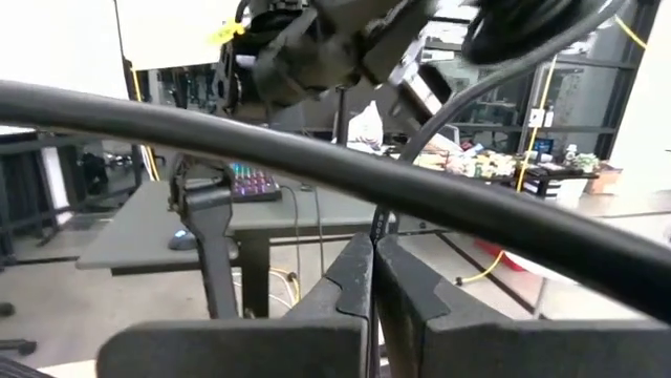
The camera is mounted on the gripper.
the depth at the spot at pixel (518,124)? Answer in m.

About 3.919 meters from the camera.

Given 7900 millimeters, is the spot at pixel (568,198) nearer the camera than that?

Yes.

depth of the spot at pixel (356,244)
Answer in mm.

Looks like 97 millimeters.

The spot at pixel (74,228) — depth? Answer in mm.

2687 millimeters from the camera.

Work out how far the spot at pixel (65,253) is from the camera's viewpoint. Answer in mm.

I'd say 2372 millimeters.

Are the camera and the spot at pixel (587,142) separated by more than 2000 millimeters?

Yes.

